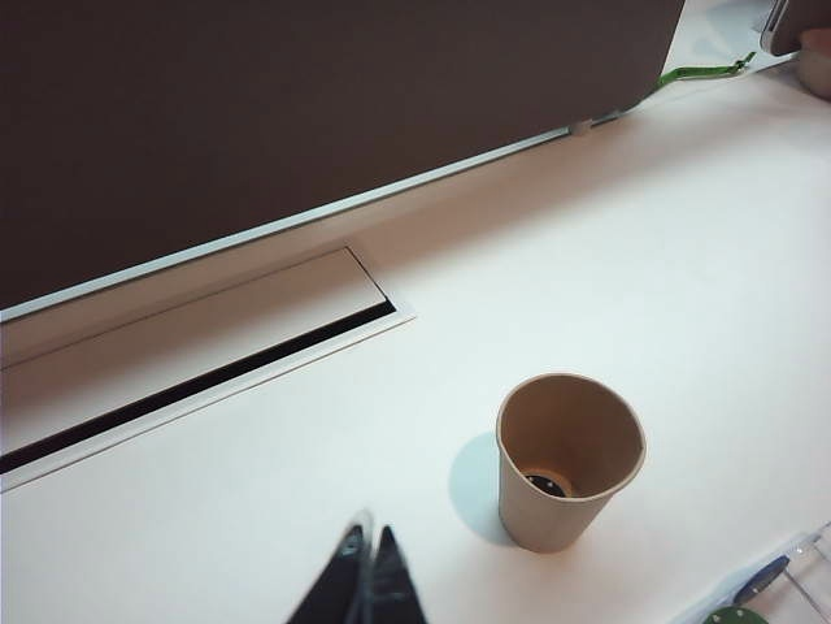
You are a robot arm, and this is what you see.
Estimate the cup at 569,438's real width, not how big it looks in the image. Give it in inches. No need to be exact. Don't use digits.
four inches

